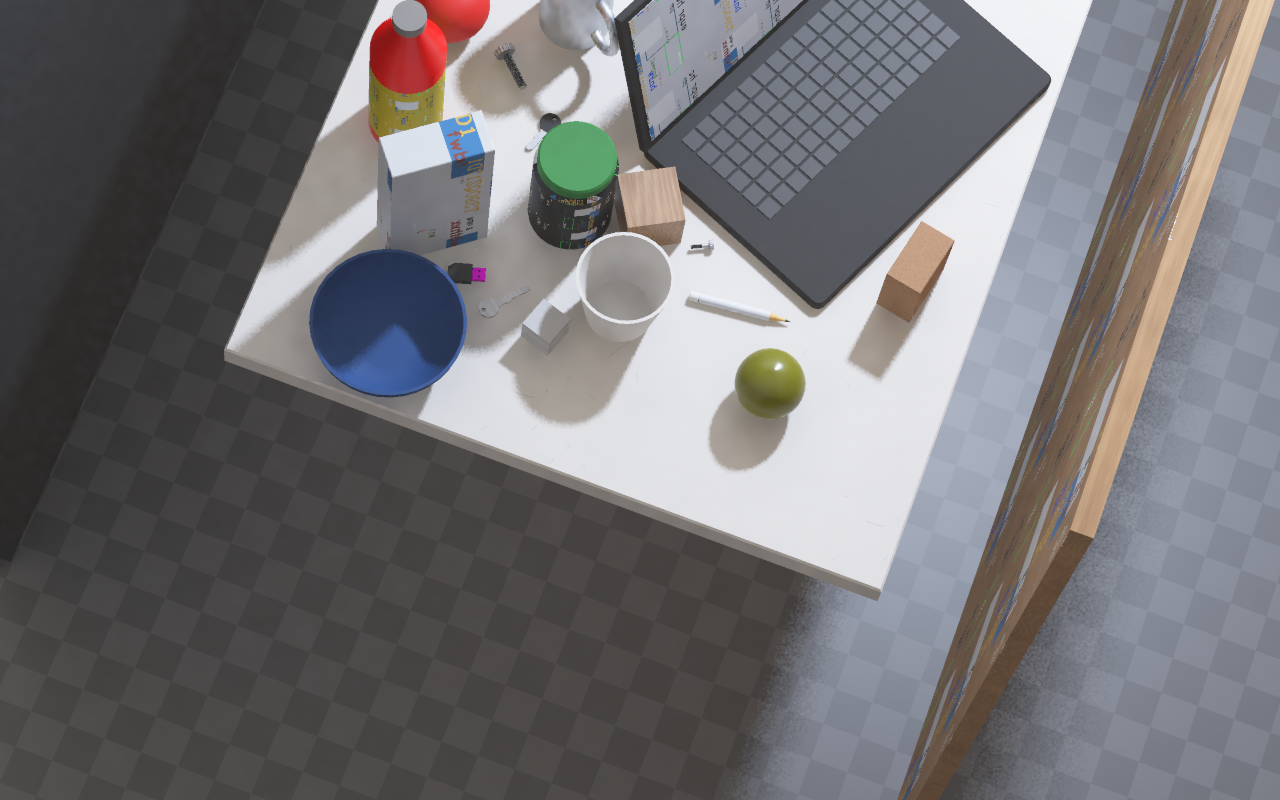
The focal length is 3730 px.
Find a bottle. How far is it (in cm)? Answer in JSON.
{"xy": [406, 72], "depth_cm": 325.9}
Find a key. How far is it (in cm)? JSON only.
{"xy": [496, 304], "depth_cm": 335.8}
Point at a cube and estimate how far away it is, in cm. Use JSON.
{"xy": [545, 327], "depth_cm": 332.4}
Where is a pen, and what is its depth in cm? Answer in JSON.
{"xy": [735, 307], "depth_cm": 336.9}
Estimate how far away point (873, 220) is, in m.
3.40
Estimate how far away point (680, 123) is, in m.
3.42
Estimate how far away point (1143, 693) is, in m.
4.21
